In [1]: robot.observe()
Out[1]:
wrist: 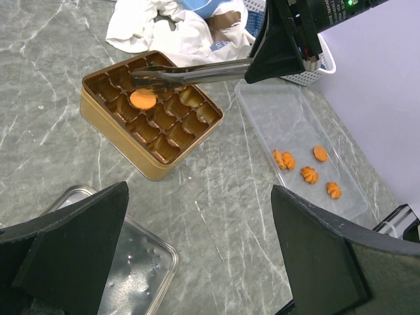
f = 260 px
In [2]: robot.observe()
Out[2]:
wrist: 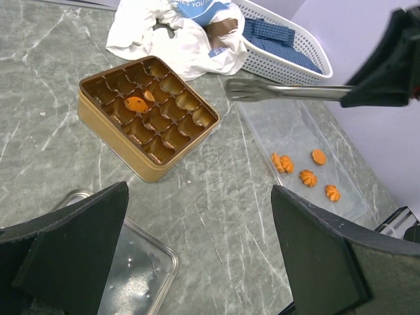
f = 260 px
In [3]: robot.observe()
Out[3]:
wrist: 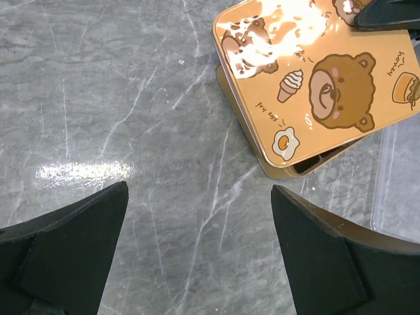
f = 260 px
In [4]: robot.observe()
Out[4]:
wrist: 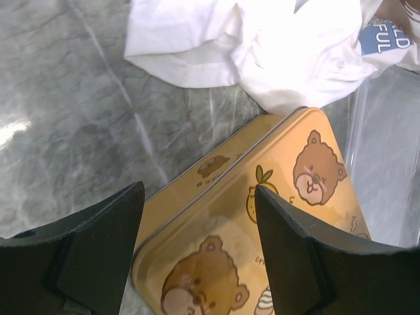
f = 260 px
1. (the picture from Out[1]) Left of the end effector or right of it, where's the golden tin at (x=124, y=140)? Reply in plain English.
For the golden tin at (x=124, y=140), it's left.
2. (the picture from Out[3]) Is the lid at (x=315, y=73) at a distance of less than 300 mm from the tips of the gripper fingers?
Yes
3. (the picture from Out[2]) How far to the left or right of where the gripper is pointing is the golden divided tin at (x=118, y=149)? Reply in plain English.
Just about 140 mm to the left.
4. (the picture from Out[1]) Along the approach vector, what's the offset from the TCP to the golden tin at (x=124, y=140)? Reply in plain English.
181 mm in the pointing direction.
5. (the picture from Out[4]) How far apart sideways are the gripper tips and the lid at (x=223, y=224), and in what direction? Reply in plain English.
About 15 mm to the right, I think.
